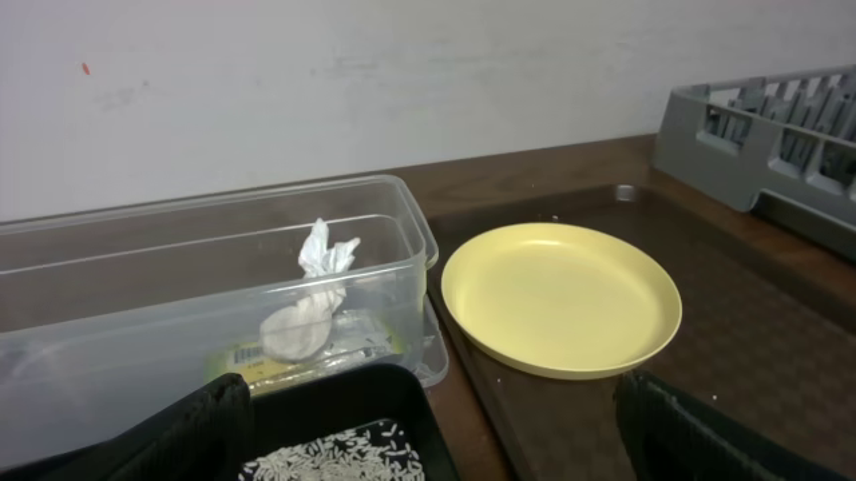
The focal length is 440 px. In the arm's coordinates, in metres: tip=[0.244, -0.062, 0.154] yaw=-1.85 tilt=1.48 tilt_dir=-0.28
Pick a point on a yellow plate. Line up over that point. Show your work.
Yellow plate: at (563, 301)
Spot straight below the gripper: below the image
Gap right in the image ≈ 0.106 m
Gap up in the image ≈ 0.217 m
Image right, in the arm's axes = (cos(yaw), sin(yaw)) = (cos(-1.85), sin(-1.85)) = (-0.276, -0.961)
Image up, in the arm's axes = (-sin(yaw), cos(yaw)) = (0.961, -0.276)
Move = gap right × image right + gap up × image up = 0.106 × (-0.276, -0.961) + 0.217 × (0.961, -0.276) = (0.179, -0.162) m
New position = tip + move = (0.244, -0.062) + (0.179, -0.162) = (0.423, -0.224) m
Distance to move = √(0.179² + (-0.162)²) = 0.241 m
Already lined up (within 0.02 m)? 0.241 ≥ 0.02, so no
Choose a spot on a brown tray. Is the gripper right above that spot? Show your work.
Brown tray: at (759, 356)
Spot straight below the gripper: below the image
Gap right in the image ≈ 0.230 m
Gap up in the image ≈ 0.155 m
Image right, in the arm's axes = (cos(yaw), sin(yaw)) = (cos(-1.85), sin(-1.85)) = (-0.276, -0.961)
Image up, in the arm's axes = (-sin(yaw), cos(yaw)) = (0.961, -0.276)
Move = gap right × image right + gap up × image up = 0.230 × (-0.276, -0.961) + 0.155 × (0.961, -0.276) = (0.085, -0.264) m
New position = tip + move = (0.244, -0.062) + (0.085, -0.264) = (0.329, -0.326) m
Distance to move = √(0.085² + (-0.264)²) = 0.277 m
Lined up (within 0.02 m)? 0.277 ≥ 0.02, so no
